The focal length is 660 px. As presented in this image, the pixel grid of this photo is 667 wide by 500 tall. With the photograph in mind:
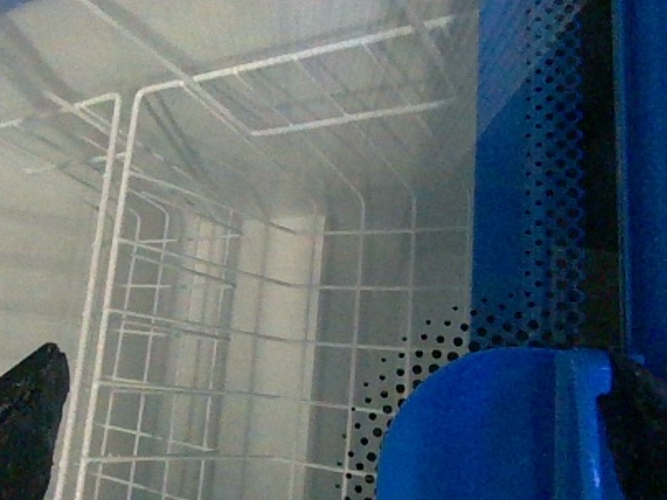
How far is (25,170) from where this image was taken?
56.2cm

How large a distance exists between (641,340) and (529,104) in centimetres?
5.5

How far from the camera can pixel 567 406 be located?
0.106 m

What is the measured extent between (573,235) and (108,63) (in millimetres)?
311

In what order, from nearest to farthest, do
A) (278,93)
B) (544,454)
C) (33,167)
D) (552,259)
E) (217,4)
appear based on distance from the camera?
(544,454)
(552,259)
(217,4)
(278,93)
(33,167)

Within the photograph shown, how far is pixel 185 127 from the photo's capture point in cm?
43.0

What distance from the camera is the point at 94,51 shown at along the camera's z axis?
0.357 metres

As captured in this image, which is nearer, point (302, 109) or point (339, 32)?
point (339, 32)

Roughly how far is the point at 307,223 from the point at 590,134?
447 millimetres

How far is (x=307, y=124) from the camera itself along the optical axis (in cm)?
39.4

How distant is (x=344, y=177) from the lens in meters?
0.477

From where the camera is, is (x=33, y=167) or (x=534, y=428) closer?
(x=534, y=428)

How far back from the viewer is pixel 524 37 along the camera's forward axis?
0.150 m

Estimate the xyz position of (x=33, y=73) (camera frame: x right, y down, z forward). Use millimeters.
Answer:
(-185, -109, 388)

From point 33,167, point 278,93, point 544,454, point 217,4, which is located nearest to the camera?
point 544,454

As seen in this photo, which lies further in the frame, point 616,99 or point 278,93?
point 278,93

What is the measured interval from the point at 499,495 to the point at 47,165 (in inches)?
20.91

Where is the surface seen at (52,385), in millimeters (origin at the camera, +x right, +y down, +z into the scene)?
(-41, 20, 92)

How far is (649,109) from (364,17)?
194mm

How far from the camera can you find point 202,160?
1.595ft

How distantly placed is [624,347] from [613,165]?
0.035 meters

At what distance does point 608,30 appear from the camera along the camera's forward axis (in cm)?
13.9

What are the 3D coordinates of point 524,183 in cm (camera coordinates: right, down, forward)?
(3.9, -1.4, 14.1)
